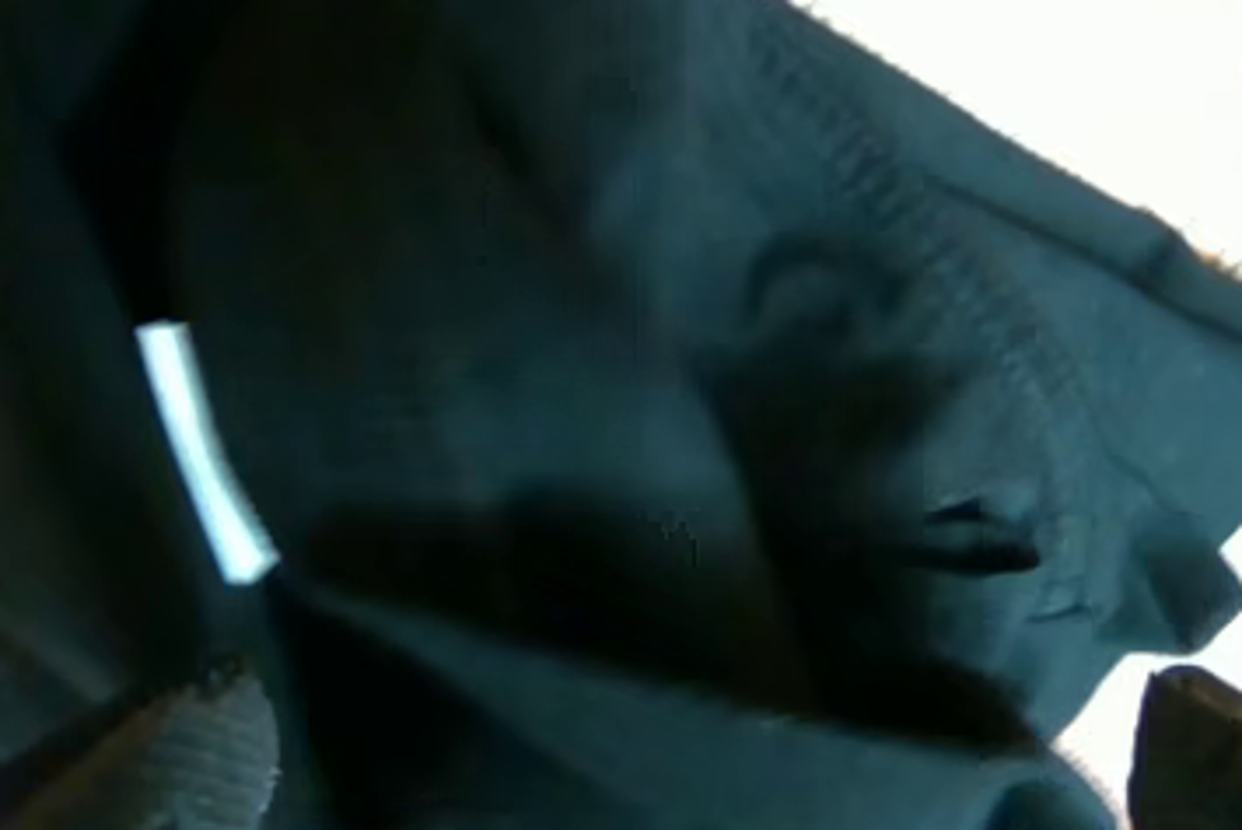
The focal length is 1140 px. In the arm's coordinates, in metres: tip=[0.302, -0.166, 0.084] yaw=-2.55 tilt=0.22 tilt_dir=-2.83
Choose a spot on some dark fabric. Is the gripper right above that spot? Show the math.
Dark fabric: pixel (764, 429)
Where the gripper would land: (653, 555)
Gap right in the image ~ 0.023 m
Gap up in the image ~ -0.016 m (measured parallel to the ground, though from here the point appears above the landing spot)
Image right, in the arm's axes = (cos(yaw), sin(yaw)) = (cos(-2.55), sin(-2.55)) = (-0.830, -0.558)
Image up, in the arm's axes = (-sin(yaw), cos(yaw)) = (0.558, -0.830)
Move = gap right * image right + gap up * image up = 0.023 * (-0.830, -0.558) + (-0.016) * (0.558, -0.830) = (-0.028, 0.000) m
Goal = tip + move = (0.302, -0.166) + (-0.028, 0.000) = (0.274, -0.166) m
Distance to move = sqrt((-0.028)**2 + 0.000**2) = 0.028 m
Lined up (within 0.02 m)? 0.028 >= 0.02, so no
